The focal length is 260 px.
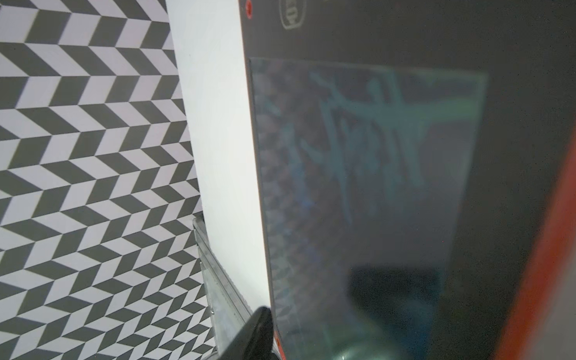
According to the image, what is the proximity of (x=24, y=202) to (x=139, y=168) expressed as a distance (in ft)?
0.389

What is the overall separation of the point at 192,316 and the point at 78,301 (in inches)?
7.74

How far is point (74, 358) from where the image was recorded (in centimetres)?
47.1

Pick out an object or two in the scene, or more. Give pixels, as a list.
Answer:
- tablet (379,169)

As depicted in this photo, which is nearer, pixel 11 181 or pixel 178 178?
pixel 11 181

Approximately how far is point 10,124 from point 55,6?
0.124 m

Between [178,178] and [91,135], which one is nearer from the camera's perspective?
[91,135]

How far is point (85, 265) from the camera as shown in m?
0.419

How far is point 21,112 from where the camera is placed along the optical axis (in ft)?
1.010

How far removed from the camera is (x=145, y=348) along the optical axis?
0.540 m

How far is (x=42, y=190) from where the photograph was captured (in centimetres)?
35.0

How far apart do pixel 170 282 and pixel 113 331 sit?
0.107 m

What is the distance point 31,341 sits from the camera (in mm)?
422

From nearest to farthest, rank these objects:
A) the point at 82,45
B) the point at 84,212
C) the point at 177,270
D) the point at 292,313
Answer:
the point at 292,313 < the point at 82,45 < the point at 84,212 < the point at 177,270

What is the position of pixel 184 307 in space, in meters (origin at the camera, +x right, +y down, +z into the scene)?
(-0.197, 0.230, 0.546)

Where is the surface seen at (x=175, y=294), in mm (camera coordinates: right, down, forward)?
(-205, 199, 528)

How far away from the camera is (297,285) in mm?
119

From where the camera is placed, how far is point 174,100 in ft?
1.283
